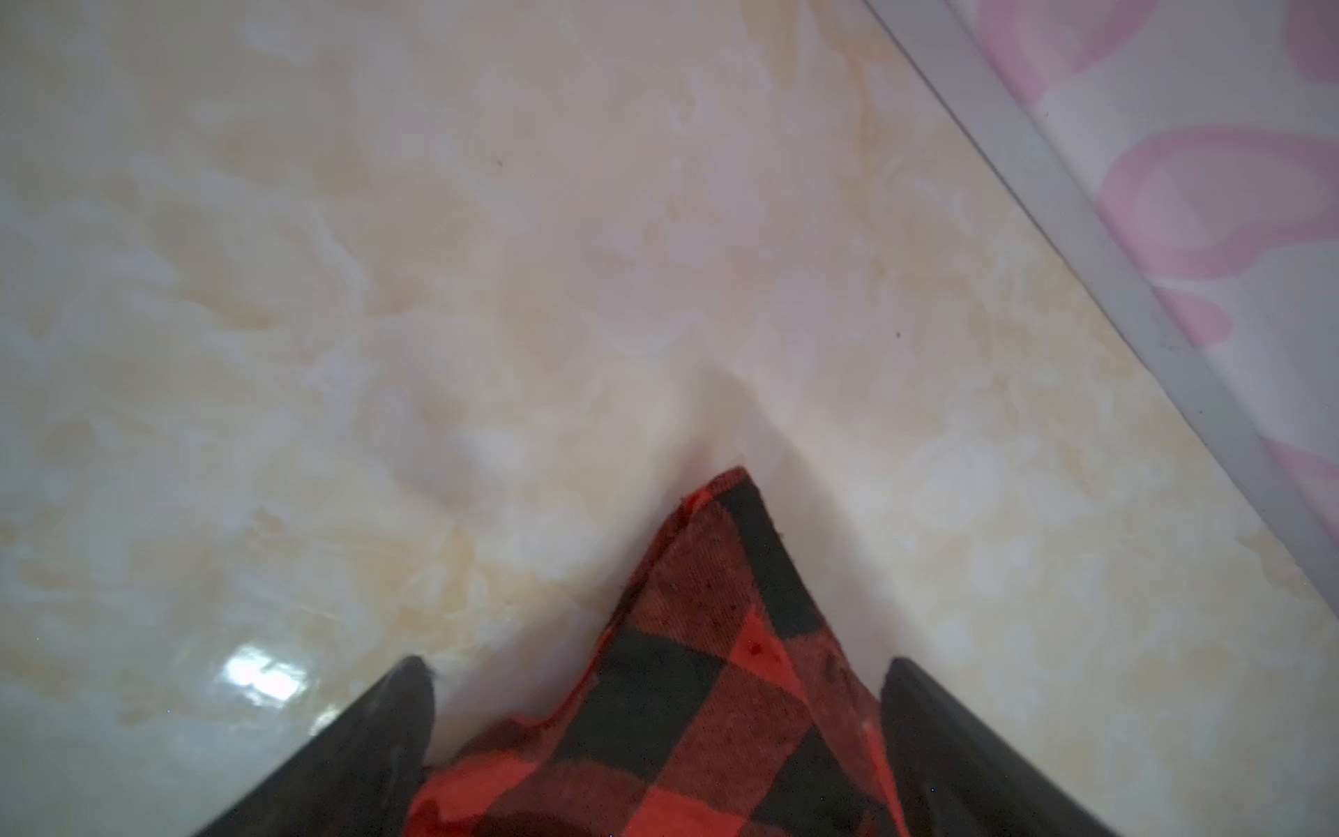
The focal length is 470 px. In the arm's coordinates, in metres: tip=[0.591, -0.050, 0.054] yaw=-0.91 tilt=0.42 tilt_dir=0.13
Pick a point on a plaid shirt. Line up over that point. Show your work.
Plaid shirt: pixel (736, 730)
Going straight down, the gripper lands at: (617, 597)
Gap right in the image ≈ 0.033 m
Gap up in the image ≈ -0.037 m
Image right, in the arm's axes = (cos(yaw), sin(yaw)) = (cos(-0.91), sin(-0.91)) = (0.614, -0.790)
Image up, in the arm's axes = (-sin(yaw), cos(yaw)) = (0.790, 0.614)
Move = gap right · image right + gap up · image up = 0.033 · (0.614, -0.790) + (-0.037) · (0.790, 0.614) = (-0.009, -0.049) m
New position = tip + move = (0.591, -0.050) + (-0.009, -0.049) = (0.582, -0.099) m
Distance to move = √((-0.009)² + (-0.049)²) = 0.050 m
Lined up already (within 0.02 m)? 0.050 ≥ 0.02, so no
